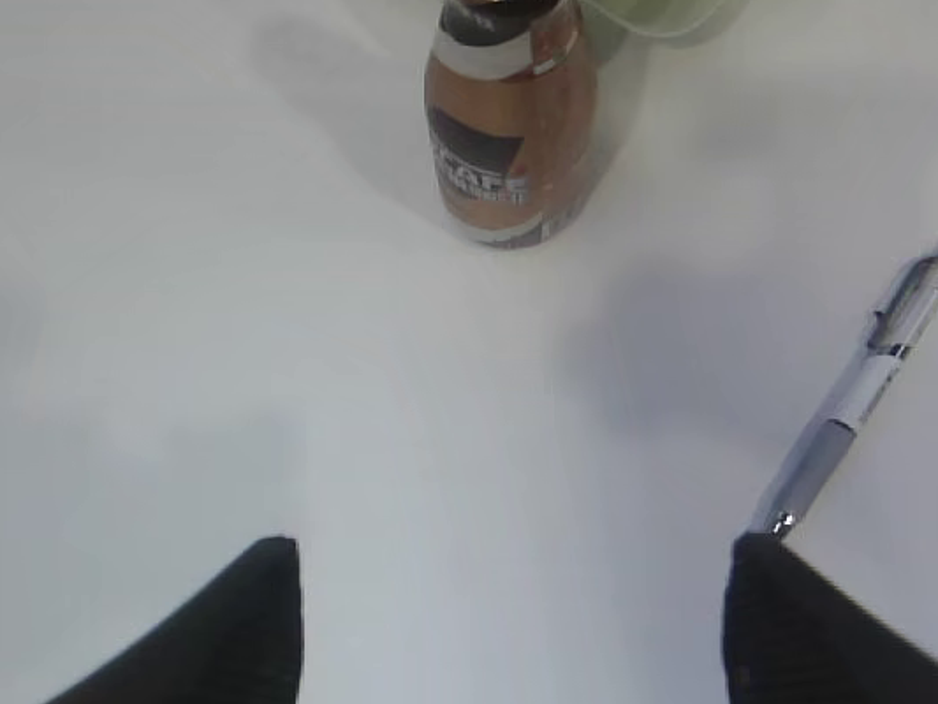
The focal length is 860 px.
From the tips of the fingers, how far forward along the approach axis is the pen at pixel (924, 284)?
22.4 centimeters
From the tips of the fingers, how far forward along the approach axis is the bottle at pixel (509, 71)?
15.7 centimeters
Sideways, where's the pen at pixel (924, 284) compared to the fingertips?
16.0 centimeters right
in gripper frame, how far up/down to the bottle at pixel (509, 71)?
6.3 centimeters up
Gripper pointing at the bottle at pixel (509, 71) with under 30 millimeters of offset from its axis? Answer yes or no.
No
